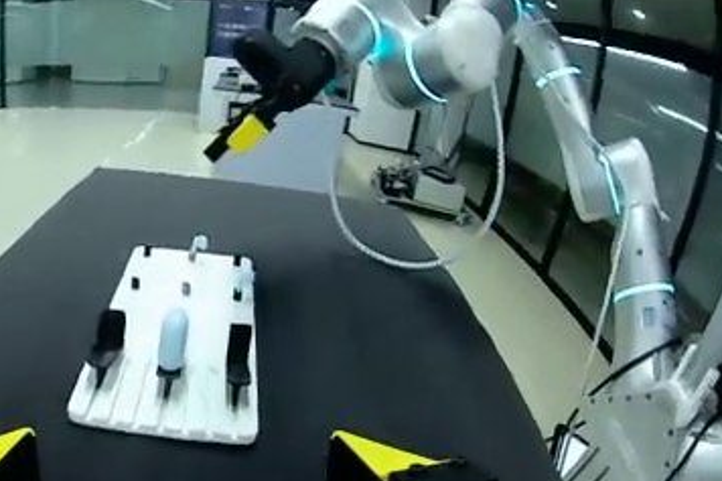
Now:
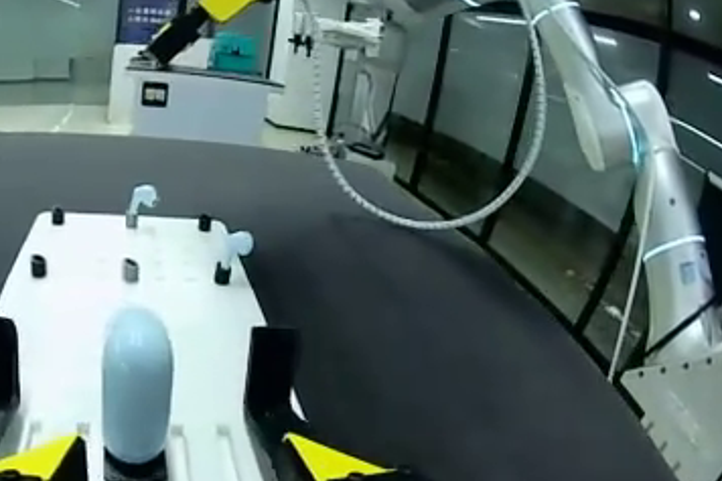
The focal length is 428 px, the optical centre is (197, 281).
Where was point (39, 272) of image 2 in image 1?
[135, 287]
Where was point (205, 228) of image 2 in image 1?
[237, 263]
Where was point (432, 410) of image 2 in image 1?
[334, 383]
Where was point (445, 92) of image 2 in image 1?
[516, 117]
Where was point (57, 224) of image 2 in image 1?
[146, 256]
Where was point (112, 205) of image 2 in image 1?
[183, 241]
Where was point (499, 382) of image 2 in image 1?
[396, 378]
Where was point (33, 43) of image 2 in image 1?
[126, 50]
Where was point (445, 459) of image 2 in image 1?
[328, 406]
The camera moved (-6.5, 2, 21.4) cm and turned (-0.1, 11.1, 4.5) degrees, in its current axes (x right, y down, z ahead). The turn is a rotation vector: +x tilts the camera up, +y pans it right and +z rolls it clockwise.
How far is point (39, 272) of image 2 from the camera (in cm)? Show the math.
In image 1: (135, 287)
Lens distortion: too large to triangulate
Depth by eye ~ 27.3 cm
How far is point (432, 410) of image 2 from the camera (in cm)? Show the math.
In image 1: (334, 383)
Lens distortion: too large to triangulate
Depth by eye ~ 20.0 cm
